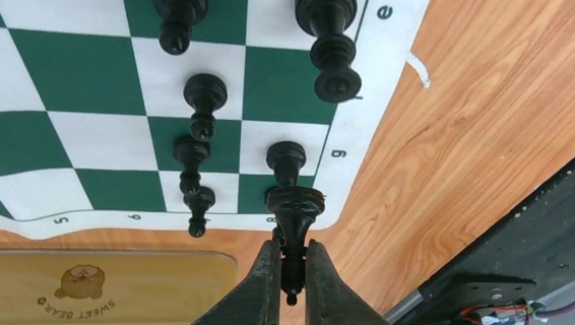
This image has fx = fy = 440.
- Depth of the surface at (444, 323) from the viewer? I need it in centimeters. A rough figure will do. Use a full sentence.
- The surface at (444, 323) sits 38 centimeters from the camera.
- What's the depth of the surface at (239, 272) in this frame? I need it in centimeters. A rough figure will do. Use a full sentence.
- From the viewpoint of this photo, the surface at (239, 272) is 31 centimeters away.
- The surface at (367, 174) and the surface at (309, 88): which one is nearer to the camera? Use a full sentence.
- Of the surface at (367, 174) and the surface at (309, 88), the lower depth value goes to the surface at (309, 88).
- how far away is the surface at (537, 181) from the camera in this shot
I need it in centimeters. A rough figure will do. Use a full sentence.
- The estimated depth of the surface at (537, 181) from the camera is 23 centimeters.
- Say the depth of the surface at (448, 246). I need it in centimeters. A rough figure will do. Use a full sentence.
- Relative to the camera, the surface at (448, 246) sits at a depth of 29 centimeters.
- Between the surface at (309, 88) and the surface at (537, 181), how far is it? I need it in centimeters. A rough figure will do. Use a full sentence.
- The Euclidean distance from the surface at (537, 181) to the surface at (309, 88) measures 15 centimeters.
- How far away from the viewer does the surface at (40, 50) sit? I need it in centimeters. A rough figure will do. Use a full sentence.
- The image puts the surface at (40, 50) at a depth of 15 centimeters.
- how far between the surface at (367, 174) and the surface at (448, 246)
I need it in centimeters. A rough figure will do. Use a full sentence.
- distance from the surface at (367, 174) to the surface at (448, 246) is roughly 11 centimeters
